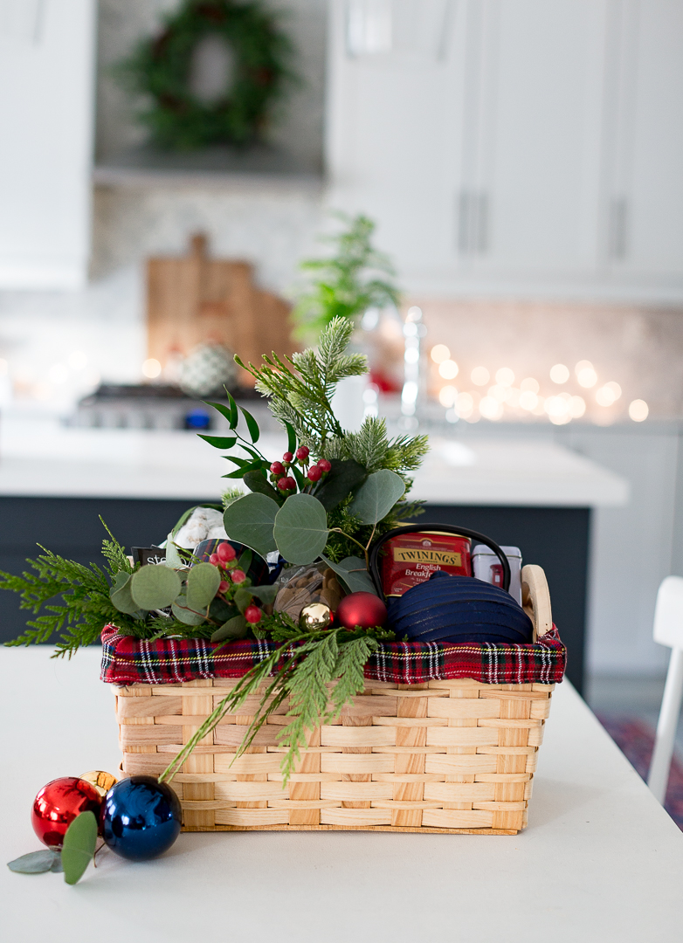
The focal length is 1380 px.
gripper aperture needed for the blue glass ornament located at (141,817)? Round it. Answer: Approx. 6 centimetres.
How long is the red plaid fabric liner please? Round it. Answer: Approx. 35 centimetres.
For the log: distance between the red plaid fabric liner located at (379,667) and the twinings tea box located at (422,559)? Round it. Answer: Approx. 14 centimetres.
